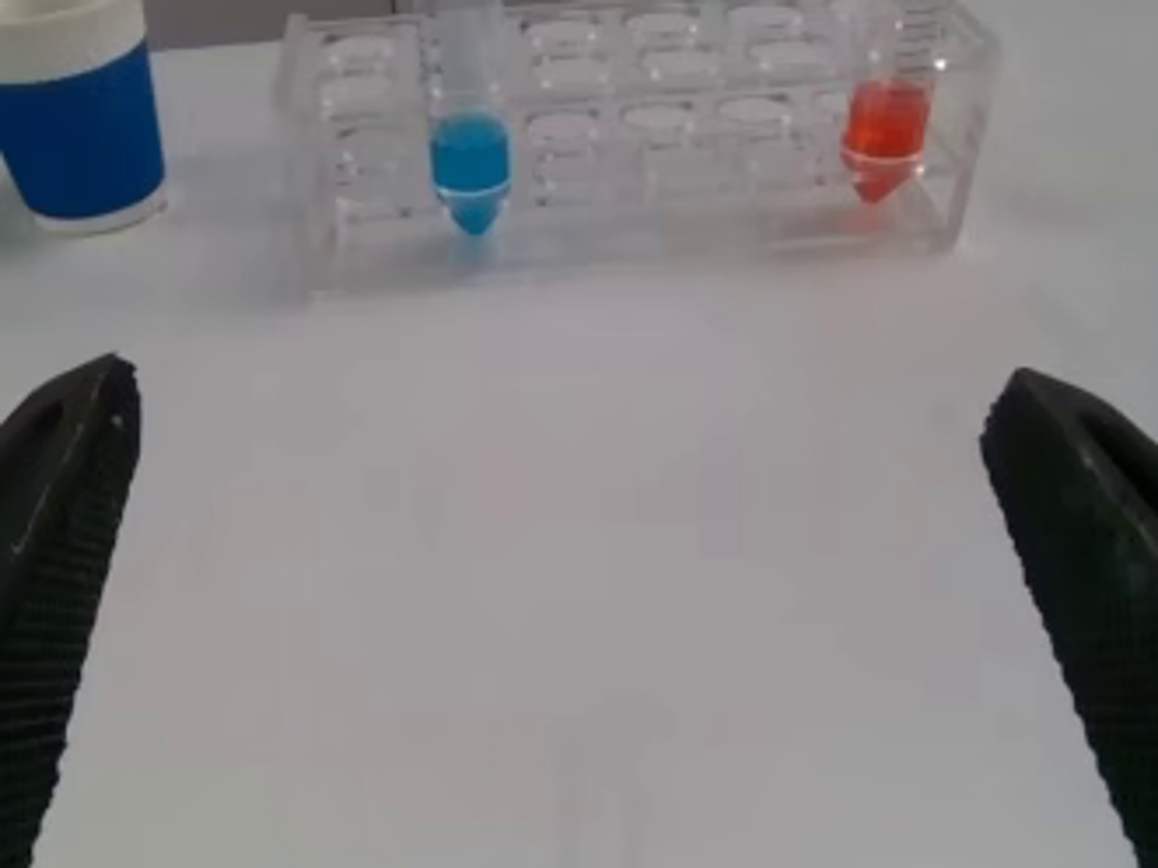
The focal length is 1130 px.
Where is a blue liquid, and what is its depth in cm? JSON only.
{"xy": [470, 169], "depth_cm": 39.6}
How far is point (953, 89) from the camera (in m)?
0.38
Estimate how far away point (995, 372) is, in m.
0.35
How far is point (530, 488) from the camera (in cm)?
33.0
